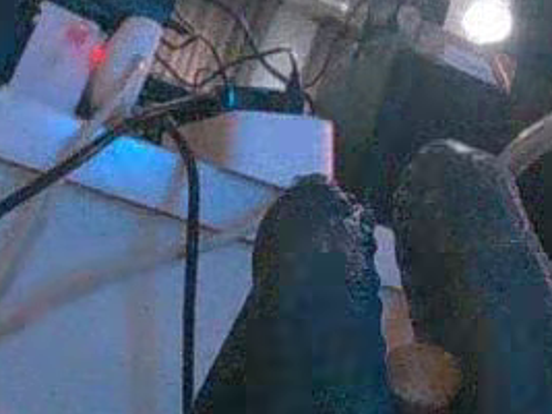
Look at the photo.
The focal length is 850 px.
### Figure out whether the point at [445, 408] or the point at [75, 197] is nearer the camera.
The point at [445, 408].

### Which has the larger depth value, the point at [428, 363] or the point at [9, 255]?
The point at [9, 255].

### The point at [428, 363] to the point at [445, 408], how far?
0.4 centimeters.

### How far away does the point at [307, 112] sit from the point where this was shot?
51.4 centimeters.

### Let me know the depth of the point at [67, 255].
49.7 centimeters.

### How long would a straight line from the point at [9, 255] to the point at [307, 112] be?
19.1 centimeters.

